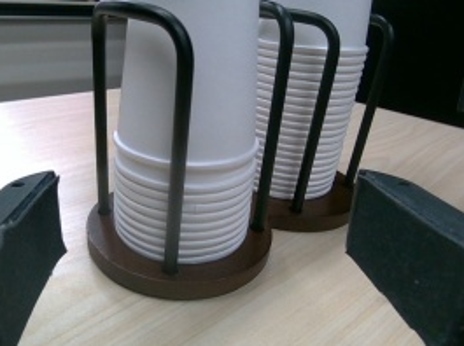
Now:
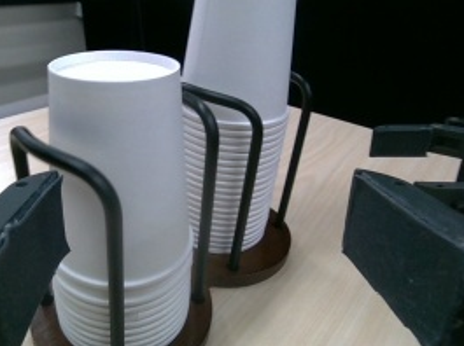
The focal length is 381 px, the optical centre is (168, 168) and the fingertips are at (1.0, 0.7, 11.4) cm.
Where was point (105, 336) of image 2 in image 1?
[161, 229]
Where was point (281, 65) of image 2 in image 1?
out of view
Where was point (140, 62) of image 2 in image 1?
out of view
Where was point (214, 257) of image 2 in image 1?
[275, 201]
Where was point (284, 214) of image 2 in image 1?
[353, 175]
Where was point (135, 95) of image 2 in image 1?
out of view
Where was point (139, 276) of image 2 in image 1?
[203, 159]
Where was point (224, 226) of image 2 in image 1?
[289, 165]
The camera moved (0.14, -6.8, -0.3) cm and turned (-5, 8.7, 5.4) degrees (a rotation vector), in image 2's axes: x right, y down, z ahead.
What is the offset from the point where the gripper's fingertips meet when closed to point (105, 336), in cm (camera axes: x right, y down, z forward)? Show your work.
Match in image 1: (161, 229)
Lens distortion: small
Corrected for the turn = (161, 229) rotated by (5, -8.7, -5.4) degrees = (107, 199)
Shift in y = 199 − 336 = -137 px
Pixels from centre = 199 − 168 = 31 px
Depth = (focal length × move down − pixels from centre × move ahead) / shift = (381 × (-6.8) − 31 × (-0.3)) / (-137) = (-2590.8 − (-9.3)) / (-137) = -2581.5 / (-137) = 18.8 cm
Right of the camera = (x − centre x) × depth / focal length = (105 − 168) × 18.8 / 381 = -3.1 cm
Down from the camera = (y − centre y) × depth / focal length = (336 − 168) × 18.8 / 381 = 8.3 cm
Offset = (right, down, depth) − fingertips = (-3.1, 8.3, 18.8) − (1.0, 0.7, 11.4) = (-4.1, 7.6, 7.4) cm
Between the fingers? no
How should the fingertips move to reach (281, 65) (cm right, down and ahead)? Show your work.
Match in image 1: out of view, so can't triangulate
Depth by eye ≈ 21.8 cm
Right of the camera = (x − centre x) × depth / focal length = (281 − 168) × 21.8 / 381 = 6.5 cm
Down from the camera = (y − centre y) × depth / focal length = (65 − 168) × 21.8 / 381 = -5.9 cm
Offset = (right, down, depth) − fingertips = (6.5, -5.9, 21.8) − (1.0, 0.7, 11.4) = (5.5, -6.6, 10.4) cm
Between the fingers? no
